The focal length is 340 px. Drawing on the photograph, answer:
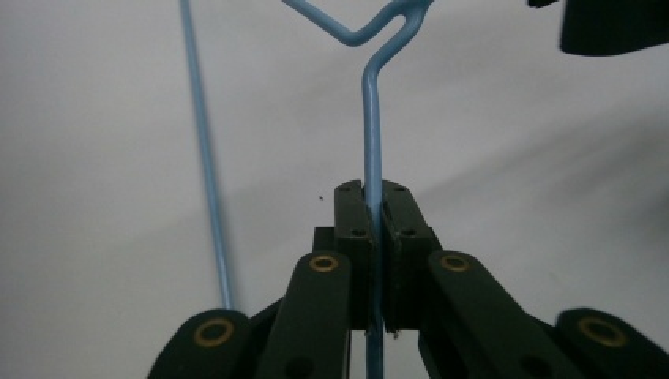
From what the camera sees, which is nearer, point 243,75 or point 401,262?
point 401,262

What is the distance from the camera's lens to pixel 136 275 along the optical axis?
0.141 metres

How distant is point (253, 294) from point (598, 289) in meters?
0.157

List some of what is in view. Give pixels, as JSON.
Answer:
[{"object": "blue wire hanger", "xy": [371, 119]}]

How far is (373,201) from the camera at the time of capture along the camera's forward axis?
0.285 feet

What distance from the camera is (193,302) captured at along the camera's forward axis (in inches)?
5.48

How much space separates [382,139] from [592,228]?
114 millimetres

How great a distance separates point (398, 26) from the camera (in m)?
0.216

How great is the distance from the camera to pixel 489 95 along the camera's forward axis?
198mm

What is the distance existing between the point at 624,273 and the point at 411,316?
152 millimetres

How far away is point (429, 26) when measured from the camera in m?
0.218

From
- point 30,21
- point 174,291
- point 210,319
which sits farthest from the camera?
point 30,21

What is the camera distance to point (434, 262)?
6.4 centimetres

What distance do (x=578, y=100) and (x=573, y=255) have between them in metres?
0.099

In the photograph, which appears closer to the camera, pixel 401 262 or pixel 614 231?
pixel 401 262

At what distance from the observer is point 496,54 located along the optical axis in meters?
0.213

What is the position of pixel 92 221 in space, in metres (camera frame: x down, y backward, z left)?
(0.015, -0.149, 0.106)

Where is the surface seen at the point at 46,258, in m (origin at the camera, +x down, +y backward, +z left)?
(0.029, -0.141, 0.119)
